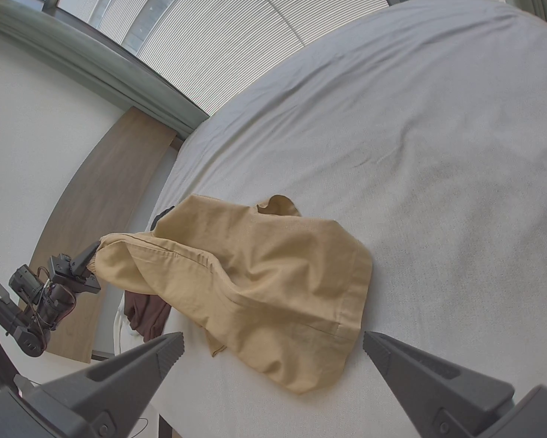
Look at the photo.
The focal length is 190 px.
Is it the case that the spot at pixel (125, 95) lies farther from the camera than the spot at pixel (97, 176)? yes
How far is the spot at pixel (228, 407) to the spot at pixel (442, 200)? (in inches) A string stretched from the spot at pixel (228, 407) to the spot at pixel (442, 200) would measure 14.8 inches.
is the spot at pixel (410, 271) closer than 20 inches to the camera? yes
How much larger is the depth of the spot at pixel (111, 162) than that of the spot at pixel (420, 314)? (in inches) The offset in depth of the spot at pixel (111, 162) relative to the spot at pixel (420, 314) is 30.1 inches.
